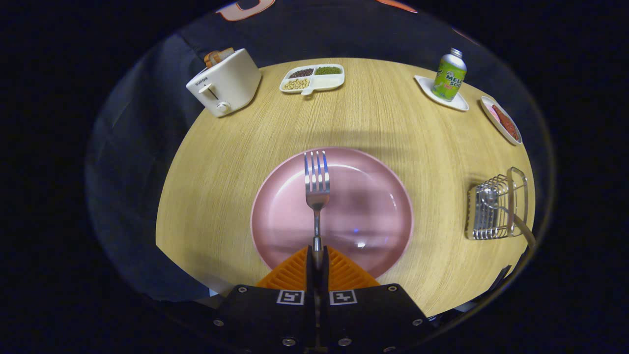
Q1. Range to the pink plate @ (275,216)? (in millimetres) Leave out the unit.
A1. 217

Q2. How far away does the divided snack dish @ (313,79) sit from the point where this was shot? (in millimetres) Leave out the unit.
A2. 318

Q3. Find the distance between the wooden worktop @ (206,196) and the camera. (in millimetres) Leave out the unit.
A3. 268

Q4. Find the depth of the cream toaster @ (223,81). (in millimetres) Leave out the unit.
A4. 228

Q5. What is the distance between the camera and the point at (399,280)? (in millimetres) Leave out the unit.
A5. 165

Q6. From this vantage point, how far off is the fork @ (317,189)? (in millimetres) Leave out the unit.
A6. 155

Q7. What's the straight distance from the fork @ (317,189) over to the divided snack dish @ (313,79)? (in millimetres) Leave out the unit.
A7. 341

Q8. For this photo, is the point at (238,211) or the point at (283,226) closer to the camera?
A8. point at (283,226)

